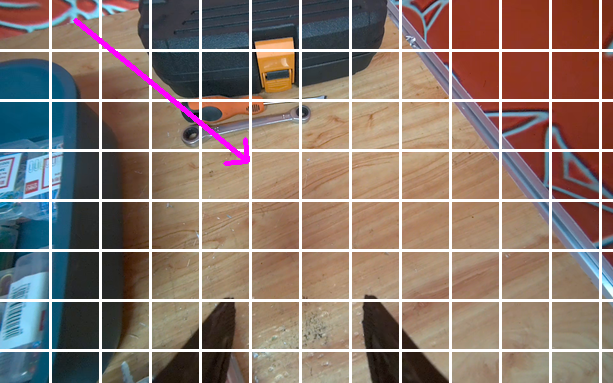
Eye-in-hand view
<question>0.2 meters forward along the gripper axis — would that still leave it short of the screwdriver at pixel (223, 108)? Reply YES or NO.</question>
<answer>NO</answer>
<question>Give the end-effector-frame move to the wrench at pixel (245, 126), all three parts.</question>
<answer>0.062 meters left, 0.039 meters up, 0.173 meters forward</answer>
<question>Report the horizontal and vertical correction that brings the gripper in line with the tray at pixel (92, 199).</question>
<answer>0.147 meters left, 0.014 meters up</answer>
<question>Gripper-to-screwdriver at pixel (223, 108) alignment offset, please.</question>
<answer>0.083 meters left, 0.057 meters up</answer>
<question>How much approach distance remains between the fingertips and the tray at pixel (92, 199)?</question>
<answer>0.067 meters</answer>
